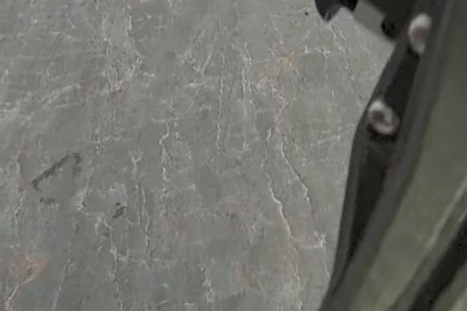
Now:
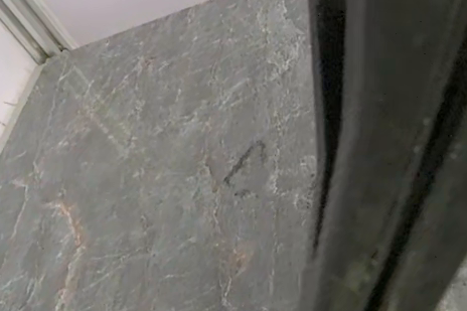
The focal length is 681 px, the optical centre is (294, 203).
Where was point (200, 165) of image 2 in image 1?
[12, 159]
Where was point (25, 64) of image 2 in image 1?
out of view
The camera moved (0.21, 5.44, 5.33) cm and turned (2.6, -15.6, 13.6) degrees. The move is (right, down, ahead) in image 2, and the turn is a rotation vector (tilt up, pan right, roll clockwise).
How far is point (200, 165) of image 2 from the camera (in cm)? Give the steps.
Match in image 1: (12, 159)
Lens distortion: small
Without the rotation = (12, 159) rotated by (-2.6, 15.6, -13.6) degrees = (211, 234)
Disparity in y = 234 − 165 = 69 px
Pixels from centre = 234 − 203 = 31 px
Depth = (focal length × move down − pixels from centre × move ahead) ÷ disparity = (681 × 5.44 − 31 × 5.33) ÷ 69 = (3704.64 − 165.23) ÷ 69 = 3539.41 ÷ 69 = 51.3 cm
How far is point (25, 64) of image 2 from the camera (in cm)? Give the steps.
Match in image 1: out of view, so can't triangulate
Depth by eye ≈ 77.4 cm
